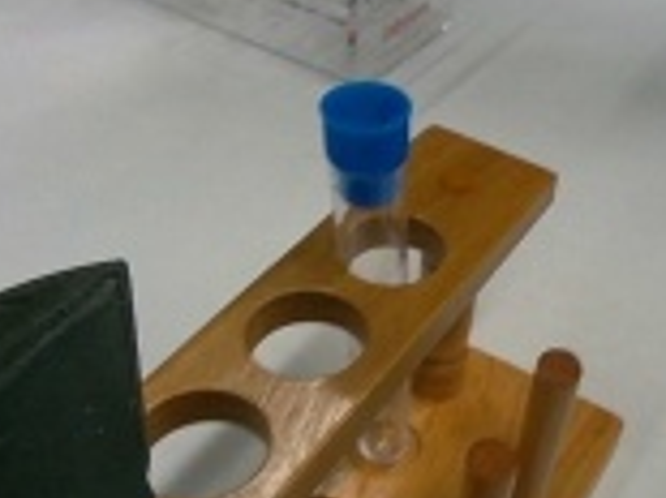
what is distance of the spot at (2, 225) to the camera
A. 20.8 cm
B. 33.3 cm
B
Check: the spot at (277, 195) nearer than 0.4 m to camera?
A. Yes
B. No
A
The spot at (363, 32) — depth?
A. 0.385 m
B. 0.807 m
A
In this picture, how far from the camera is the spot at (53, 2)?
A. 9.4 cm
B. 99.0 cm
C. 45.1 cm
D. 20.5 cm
C
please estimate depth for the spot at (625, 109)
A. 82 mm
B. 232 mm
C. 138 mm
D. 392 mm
D
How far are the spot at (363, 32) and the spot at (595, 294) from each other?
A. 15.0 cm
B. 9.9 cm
A
